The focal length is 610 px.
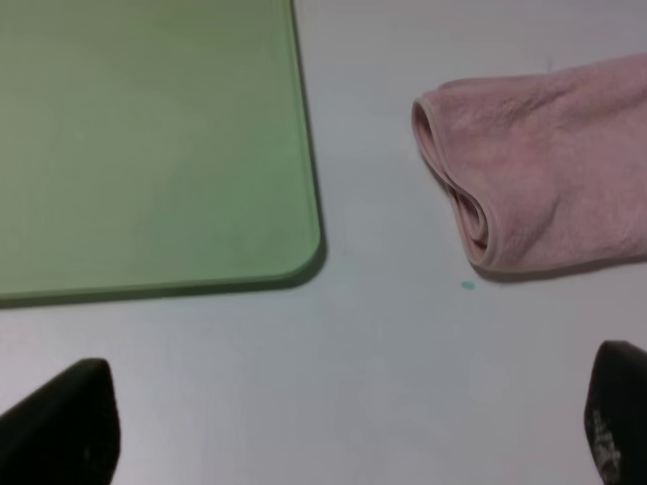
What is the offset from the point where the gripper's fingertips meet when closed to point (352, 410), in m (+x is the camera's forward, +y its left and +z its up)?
(0.246, -0.011, -0.068)

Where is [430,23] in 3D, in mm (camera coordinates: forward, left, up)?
(585, -96, 212)

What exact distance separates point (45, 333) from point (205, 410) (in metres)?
0.114

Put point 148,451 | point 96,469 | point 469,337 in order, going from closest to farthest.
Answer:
1. point 96,469
2. point 148,451
3. point 469,337

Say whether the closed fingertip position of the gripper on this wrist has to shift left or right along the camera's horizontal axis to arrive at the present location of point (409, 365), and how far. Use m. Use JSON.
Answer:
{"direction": "right", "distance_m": 0.048}

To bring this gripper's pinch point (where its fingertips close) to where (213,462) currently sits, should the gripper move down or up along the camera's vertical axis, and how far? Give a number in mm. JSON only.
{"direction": "down", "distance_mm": 91}

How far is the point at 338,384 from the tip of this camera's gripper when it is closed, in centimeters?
26.1

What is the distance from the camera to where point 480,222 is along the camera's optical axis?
41.7 centimetres

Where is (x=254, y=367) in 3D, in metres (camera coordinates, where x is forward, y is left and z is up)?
(0.382, 0.046, -0.075)

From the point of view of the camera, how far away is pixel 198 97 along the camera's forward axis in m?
0.507

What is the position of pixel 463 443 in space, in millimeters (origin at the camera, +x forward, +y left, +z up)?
(362, -79, -115)

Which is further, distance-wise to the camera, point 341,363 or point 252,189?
point 252,189

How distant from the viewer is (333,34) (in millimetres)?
569

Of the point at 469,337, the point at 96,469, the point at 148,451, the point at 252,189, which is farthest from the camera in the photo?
the point at 252,189

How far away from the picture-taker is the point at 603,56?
57.0 centimetres

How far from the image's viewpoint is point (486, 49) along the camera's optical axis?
0.568 m

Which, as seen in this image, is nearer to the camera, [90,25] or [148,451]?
[148,451]

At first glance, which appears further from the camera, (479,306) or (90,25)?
(90,25)

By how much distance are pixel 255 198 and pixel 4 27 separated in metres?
0.287

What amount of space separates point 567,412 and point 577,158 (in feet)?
0.632

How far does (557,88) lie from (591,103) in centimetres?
2.8

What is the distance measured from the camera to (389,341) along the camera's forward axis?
1.302 feet

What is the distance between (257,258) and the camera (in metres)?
0.421

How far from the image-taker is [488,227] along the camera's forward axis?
403 mm

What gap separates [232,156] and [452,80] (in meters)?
0.210

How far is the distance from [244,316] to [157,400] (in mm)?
74

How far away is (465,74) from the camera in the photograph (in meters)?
0.547
